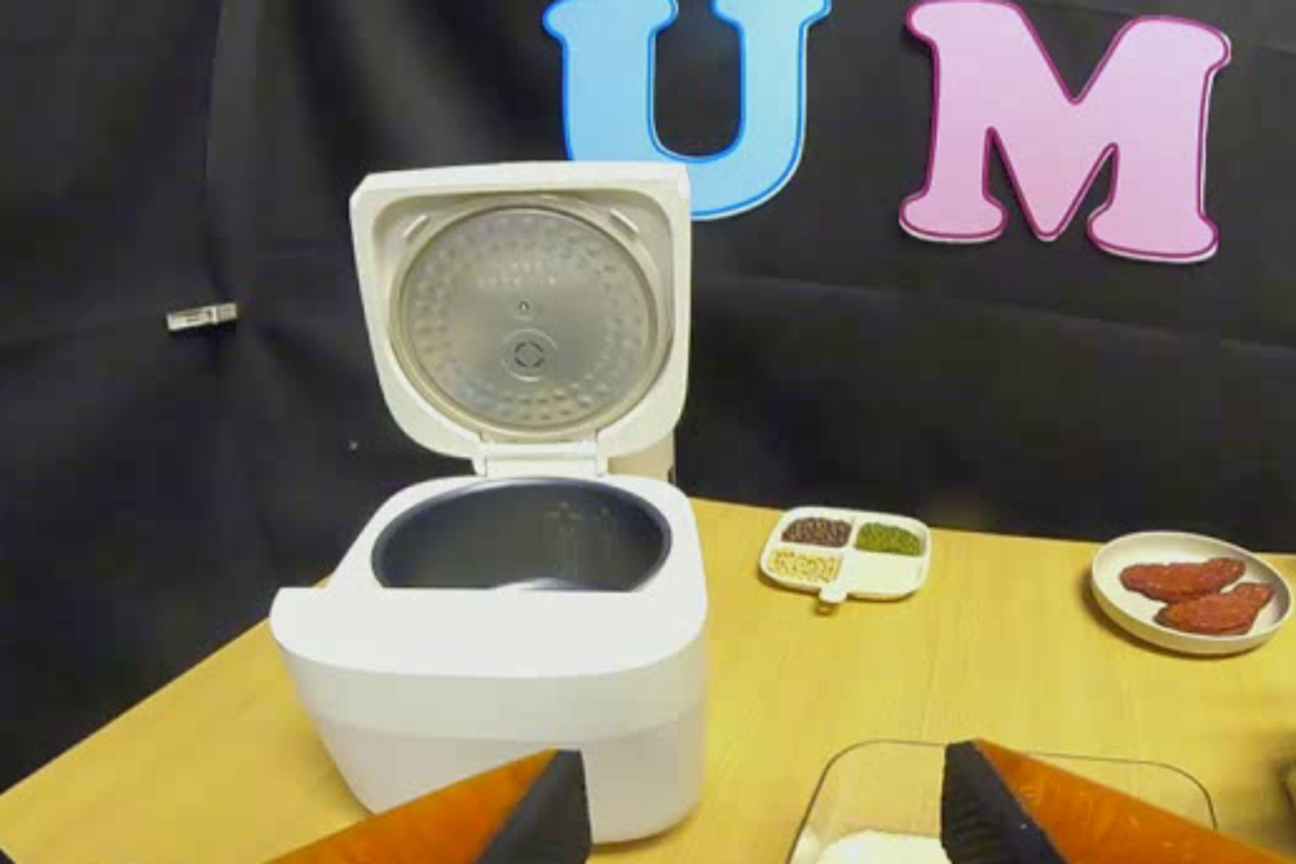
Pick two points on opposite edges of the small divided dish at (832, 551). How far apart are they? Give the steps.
Real span ≈ 16.5 cm
Edge pixels: (763, 546), (927, 568)
Span in the image = √((927 - 763)² + (568 - 546)²) = 165 px
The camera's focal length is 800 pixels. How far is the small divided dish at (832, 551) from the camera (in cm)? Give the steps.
Depth = focal length × real span / span in the image = 800 × 16.5 / 165 = 80.0 cm
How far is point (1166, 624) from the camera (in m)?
0.630
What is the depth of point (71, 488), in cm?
73.1
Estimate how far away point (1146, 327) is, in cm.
77.6
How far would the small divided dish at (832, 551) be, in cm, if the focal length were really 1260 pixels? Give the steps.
Depth = focal length × real span / span in the image = 1260 × 16.5 / 165 = 126.0 cm
